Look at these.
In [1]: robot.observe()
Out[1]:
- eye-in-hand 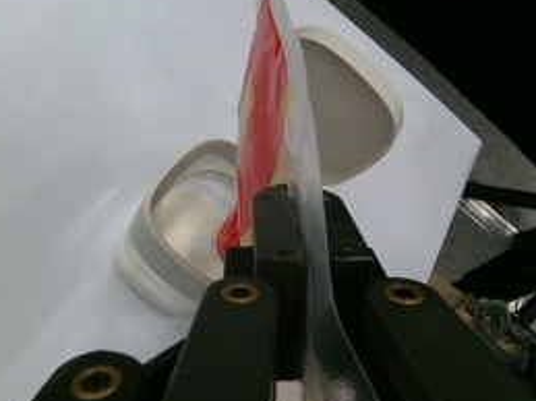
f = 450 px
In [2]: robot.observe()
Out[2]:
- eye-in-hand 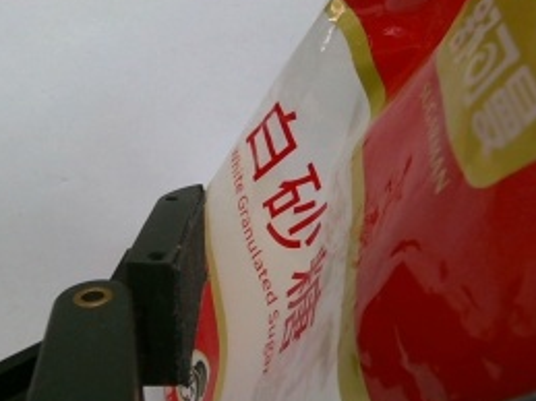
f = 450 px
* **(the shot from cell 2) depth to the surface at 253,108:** 0.301m
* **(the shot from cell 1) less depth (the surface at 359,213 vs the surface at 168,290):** the surface at 168,290
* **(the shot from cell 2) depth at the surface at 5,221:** 0.197m
